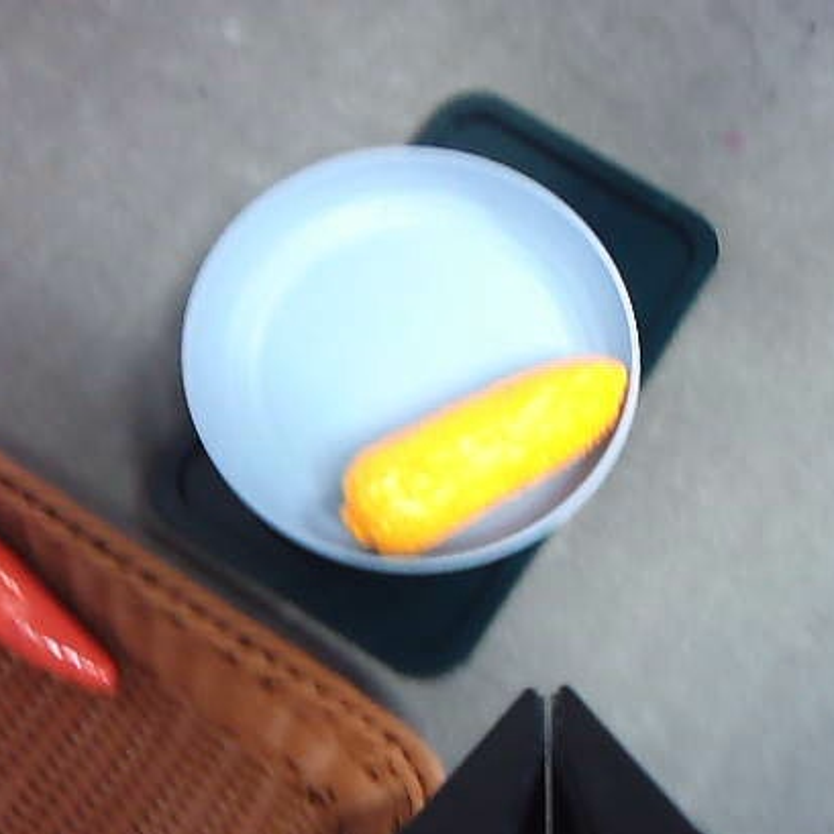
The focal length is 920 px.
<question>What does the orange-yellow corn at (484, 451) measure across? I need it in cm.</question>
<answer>In reality, the orange-yellow corn at (484, 451) is 4.8 centimeters wide.</answer>
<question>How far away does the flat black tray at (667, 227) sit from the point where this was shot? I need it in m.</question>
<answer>Relative to the camera, the flat black tray at (667, 227) sits at a depth of 0.479 meters.</answer>
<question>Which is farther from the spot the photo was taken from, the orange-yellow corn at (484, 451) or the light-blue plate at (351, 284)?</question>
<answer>Of the orange-yellow corn at (484, 451) and the light-blue plate at (351, 284), the more distant from the viewpoint is the light-blue plate.</answer>
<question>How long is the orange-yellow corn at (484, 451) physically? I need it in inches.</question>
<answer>In the real world, the longest dimension of the orange-yellow corn at (484, 451) is about 5.6 inches.</answer>
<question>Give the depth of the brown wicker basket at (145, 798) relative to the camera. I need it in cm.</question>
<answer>From where the picture was taken, the brown wicker basket at (145, 798) is about 37.2 centimeters away.</answer>
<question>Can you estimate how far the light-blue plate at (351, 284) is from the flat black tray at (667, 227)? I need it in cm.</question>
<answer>The 3D distance between the flat black tray at (667, 227) and the light-blue plate at (351, 284) comes to 16.4 centimeters.</answer>
